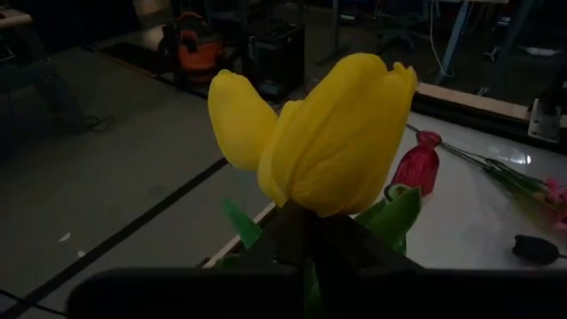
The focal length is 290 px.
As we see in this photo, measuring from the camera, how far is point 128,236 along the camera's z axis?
5.006 ft

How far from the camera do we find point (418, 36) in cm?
339.0

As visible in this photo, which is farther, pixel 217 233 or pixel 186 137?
pixel 186 137

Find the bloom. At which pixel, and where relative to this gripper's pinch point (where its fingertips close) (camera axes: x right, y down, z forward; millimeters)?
(341, 142), offset (7, -25, -22)

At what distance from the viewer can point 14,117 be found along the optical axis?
8.260 ft

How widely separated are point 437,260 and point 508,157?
31.5 cm

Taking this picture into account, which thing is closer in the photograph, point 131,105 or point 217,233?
point 217,233

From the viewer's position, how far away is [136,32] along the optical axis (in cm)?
435.8

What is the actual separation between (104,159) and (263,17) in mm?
2345

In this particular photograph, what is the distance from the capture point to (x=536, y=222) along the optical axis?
1.441 ft

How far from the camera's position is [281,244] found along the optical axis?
0.068m

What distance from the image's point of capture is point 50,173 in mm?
1948

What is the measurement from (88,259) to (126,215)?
28.7 cm

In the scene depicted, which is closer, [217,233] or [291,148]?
[291,148]

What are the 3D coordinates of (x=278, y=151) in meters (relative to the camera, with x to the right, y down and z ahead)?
(-0.002, -0.003, 0.097)

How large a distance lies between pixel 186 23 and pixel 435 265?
2.800 metres

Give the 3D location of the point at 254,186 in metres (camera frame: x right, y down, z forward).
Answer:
(-0.190, 0.150, 1.772)

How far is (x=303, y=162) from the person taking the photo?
0.295 ft
